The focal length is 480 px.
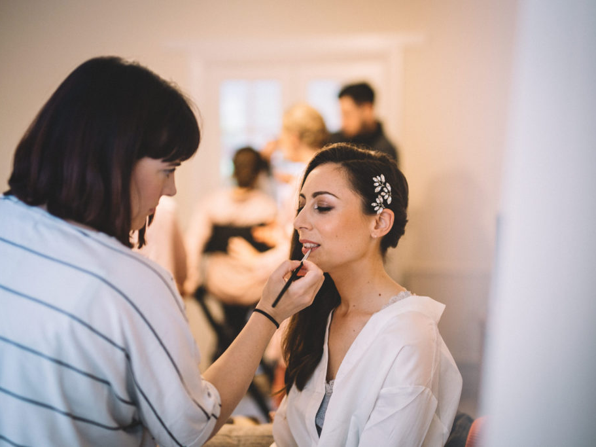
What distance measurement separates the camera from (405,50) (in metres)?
3.53

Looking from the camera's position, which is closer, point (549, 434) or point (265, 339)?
point (549, 434)

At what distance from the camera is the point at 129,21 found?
375cm

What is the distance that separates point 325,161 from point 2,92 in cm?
354

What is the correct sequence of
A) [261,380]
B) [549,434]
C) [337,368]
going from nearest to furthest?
[549,434] < [337,368] < [261,380]

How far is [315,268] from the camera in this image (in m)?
1.06

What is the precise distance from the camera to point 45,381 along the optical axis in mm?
736

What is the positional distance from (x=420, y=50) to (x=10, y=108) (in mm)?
3219

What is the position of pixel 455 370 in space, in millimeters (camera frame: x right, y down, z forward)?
(372, 345, 1123)

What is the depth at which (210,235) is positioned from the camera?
2.89 meters

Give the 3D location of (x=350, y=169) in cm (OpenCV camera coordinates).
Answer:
(14, -15, 130)

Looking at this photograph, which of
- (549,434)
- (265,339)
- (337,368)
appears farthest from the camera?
(337,368)

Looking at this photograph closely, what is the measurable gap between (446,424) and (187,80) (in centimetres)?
333

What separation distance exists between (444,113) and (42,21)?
3119 mm

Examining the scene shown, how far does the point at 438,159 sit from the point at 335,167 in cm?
210

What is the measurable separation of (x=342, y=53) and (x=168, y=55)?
1356 millimetres

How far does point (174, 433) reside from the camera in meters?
0.78

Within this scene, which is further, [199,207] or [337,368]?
[199,207]

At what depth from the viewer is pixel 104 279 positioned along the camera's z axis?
0.73 metres

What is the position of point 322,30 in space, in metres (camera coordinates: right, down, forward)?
(0.19, -1.47, 3.63)

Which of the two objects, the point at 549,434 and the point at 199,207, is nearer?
the point at 549,434

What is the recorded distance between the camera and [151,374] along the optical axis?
2.49 feet

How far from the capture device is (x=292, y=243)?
1462mm
